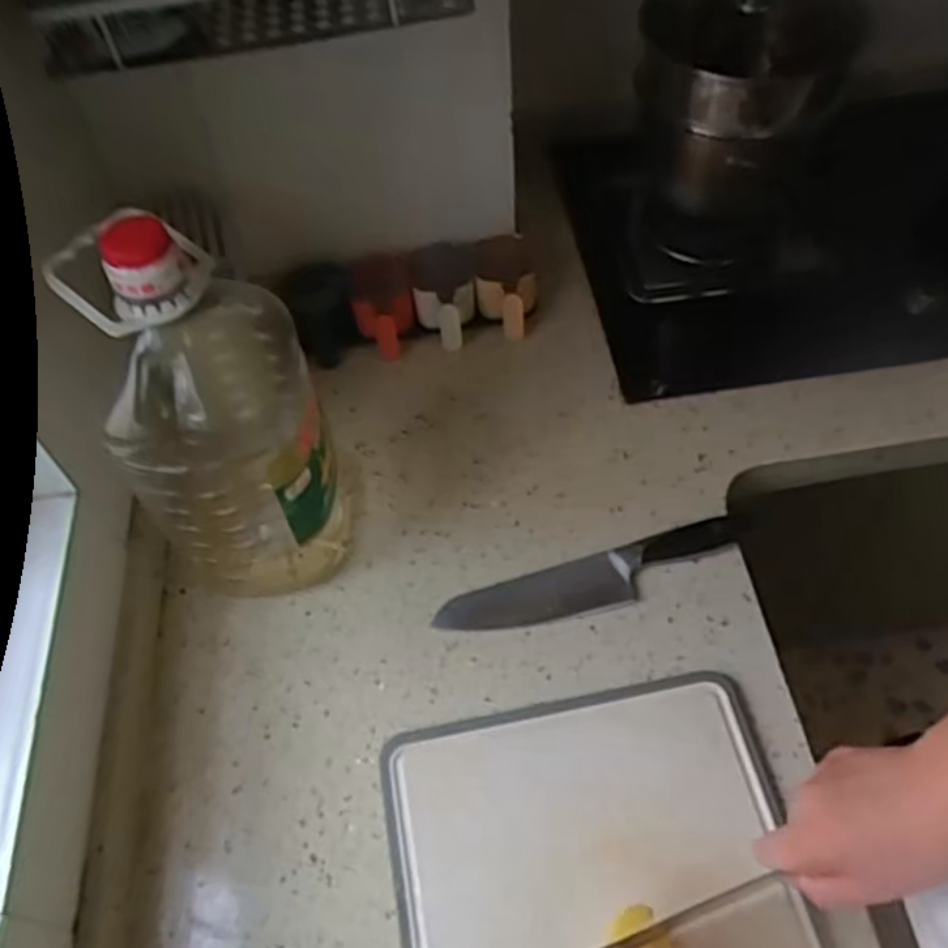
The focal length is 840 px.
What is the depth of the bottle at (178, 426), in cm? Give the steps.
Opposite edges: (136, 208), (276, 594)
Actual size across the view ≈ 32.4 cm
Size in the image = √((276 − 136)² + (594 − 208)²) = 411 px
Depth = focal length × actual size / size in the image = 840 × 32.4 / 411 = 66.2 cm
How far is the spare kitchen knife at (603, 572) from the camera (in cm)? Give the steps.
Opposite edges: (435, 628), (736, 535)
Actual size across the view ≈ 27.7 cm
Size in the image = √((736 − 435)² + (628 − 535)²) = 315 px
Depth = focal length × actual size / size in the image = 840 × 27.7 / 315 = 73.9 cm
